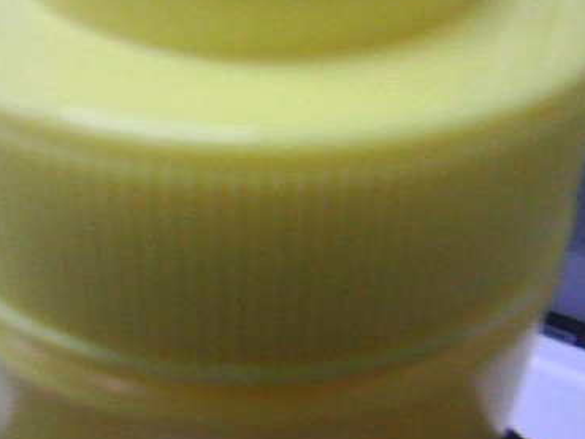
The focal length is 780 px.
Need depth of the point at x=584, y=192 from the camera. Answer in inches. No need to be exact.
13 inches
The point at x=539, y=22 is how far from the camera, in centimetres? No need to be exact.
7 centimetres
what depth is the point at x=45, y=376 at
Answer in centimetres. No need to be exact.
6 centimetres
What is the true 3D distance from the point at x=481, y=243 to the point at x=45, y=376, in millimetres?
37 millimetres
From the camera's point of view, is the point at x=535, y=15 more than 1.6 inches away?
Yep
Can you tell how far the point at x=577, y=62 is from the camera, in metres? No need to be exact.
0.07 metres
